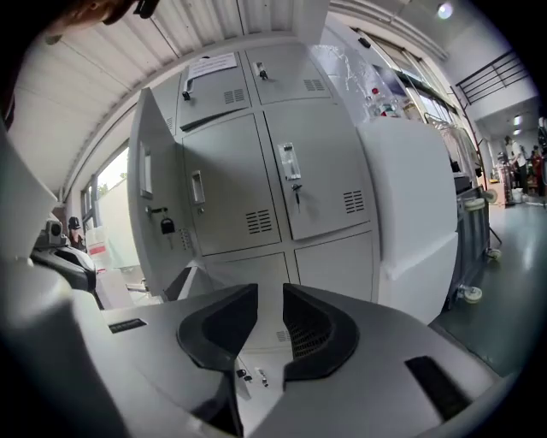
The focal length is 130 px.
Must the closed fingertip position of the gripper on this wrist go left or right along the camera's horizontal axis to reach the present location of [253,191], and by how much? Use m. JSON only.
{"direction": "left", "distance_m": 0.043}

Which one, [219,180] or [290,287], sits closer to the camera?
[290,287]

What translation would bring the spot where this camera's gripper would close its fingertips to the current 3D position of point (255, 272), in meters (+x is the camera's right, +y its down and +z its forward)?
(-0.039, 0.108, 0.278)

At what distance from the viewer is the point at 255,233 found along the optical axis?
0.376 meters

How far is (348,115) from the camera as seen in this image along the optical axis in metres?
0.335

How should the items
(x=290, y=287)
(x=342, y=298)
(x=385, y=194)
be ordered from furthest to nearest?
(x=385, y=194) > (x=290, y=287) > (x=342, y=298)

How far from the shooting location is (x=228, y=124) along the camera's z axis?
1.162 feet

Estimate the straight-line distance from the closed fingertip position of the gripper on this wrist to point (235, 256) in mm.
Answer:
300

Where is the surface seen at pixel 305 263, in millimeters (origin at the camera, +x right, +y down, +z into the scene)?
(105, 131, 375)

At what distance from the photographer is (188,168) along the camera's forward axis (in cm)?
37.1

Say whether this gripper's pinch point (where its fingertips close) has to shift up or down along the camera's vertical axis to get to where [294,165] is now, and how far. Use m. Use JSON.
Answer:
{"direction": "up", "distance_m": 0.207}

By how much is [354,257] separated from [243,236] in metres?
0.355

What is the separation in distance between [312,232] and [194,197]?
37.7 cm

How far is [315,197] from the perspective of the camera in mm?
349

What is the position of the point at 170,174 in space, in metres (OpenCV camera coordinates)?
(-0.294, -0.137, 0.313)

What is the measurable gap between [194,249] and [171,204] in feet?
0.544

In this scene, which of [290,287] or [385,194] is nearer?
[290,287]

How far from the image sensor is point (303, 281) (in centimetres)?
37.9

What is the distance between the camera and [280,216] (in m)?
0.369

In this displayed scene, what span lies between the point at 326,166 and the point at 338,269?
0.320m

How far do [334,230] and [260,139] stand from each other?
354mm

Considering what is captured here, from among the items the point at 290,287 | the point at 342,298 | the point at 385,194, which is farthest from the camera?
the point at 385,194

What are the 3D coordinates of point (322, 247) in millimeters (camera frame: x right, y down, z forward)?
(155, 81, 368)

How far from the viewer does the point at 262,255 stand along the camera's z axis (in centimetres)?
37.9

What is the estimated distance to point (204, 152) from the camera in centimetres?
36.5

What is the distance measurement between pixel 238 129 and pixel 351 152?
1.191 ft

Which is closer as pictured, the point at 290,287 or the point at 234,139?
the point at 290,287
